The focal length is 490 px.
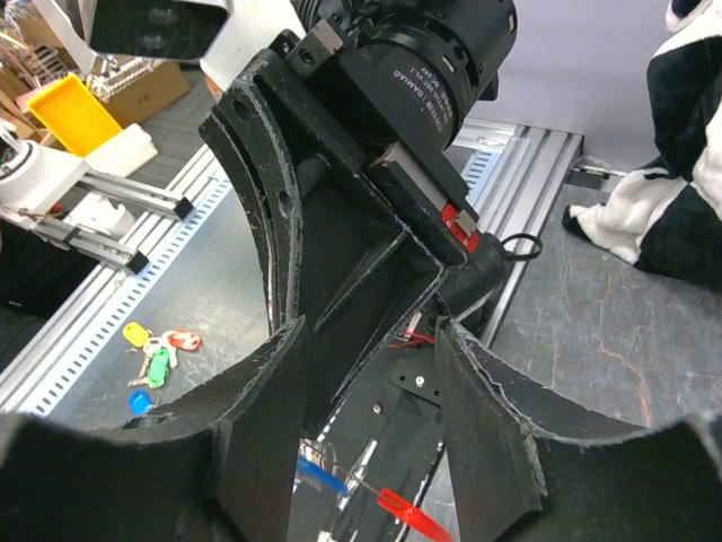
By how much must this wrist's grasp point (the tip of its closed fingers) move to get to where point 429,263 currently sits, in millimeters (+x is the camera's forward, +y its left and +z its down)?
(32, -22, -20)

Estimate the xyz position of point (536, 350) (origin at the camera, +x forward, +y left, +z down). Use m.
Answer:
(0.498, -0.182, 0.082)

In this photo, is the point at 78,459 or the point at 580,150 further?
the point at 580,150

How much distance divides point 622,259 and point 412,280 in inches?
17.15

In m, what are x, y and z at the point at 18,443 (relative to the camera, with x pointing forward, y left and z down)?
(0.033, 0.023, 0.012)

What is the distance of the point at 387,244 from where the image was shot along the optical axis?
0.177 meters

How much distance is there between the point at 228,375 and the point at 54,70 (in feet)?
10.275

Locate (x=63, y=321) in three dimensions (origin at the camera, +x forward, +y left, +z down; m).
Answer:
(0.704, 0.423, 0.072)

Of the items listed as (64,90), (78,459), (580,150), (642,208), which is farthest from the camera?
(64,90)

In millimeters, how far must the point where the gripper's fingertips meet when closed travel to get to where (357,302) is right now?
30

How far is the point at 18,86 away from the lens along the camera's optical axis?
98.17 inches

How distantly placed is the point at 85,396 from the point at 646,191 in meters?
0.690

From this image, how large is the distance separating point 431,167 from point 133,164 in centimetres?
231.1

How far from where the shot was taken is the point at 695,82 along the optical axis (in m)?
0.396

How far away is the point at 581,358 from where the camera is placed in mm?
481

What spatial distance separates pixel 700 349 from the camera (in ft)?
1.490

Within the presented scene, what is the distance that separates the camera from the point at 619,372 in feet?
1.521

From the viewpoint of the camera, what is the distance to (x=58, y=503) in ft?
0.122

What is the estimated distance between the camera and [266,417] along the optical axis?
0.089 metres

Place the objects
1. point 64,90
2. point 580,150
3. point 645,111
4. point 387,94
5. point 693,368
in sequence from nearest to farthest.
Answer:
point 387,94 < point 693,368 < point 645,111 < point 580,150 < point 64,90

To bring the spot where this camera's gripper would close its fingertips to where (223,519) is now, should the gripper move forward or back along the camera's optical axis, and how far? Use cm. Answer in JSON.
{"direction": "back", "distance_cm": 8.4}

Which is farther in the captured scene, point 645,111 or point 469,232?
point 645,111

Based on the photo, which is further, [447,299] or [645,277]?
[645,277]

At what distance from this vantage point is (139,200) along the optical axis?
779 millimetres

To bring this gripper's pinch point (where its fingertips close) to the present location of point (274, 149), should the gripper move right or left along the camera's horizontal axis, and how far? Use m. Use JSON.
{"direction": "left", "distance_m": 0.031}

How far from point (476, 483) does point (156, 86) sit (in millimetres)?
2685

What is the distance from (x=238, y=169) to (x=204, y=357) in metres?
0.469
